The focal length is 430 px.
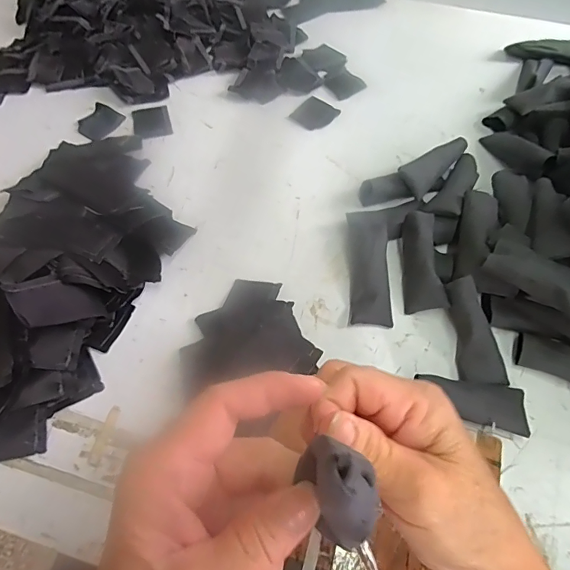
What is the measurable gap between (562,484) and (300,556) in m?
0.229

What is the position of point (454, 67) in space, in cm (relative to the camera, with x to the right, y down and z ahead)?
(25.2, -32.4, 64.1)

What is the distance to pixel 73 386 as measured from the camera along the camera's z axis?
391 millimetres

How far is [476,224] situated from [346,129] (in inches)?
8.94

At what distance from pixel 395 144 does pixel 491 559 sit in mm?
490

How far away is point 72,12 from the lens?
0.605 m

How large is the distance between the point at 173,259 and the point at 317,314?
168mm

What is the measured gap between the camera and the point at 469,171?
0.505m

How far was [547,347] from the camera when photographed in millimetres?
410

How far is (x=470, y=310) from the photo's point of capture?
402mm

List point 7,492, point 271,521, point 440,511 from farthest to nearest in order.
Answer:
point 7,492 → point 440,511 → point 271,521

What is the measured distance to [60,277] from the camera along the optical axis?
39.5 centimetres

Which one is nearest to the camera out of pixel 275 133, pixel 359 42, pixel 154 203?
pixel 154 203

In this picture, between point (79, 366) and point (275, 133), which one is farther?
point (275, 133)

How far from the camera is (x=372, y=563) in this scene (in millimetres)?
328

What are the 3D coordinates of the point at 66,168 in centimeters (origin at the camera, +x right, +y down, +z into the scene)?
(-25.8, -13.8, 50.9)

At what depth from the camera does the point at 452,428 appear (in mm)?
184

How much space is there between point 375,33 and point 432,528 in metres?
0.702

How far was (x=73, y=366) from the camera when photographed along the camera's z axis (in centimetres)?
38.5

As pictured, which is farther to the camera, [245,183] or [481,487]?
[245,183]

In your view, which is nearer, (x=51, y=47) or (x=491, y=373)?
(x=491, y=373)

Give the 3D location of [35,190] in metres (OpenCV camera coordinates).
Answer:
(-0.270, -0.103, 0.466)

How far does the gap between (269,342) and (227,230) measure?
0.154m
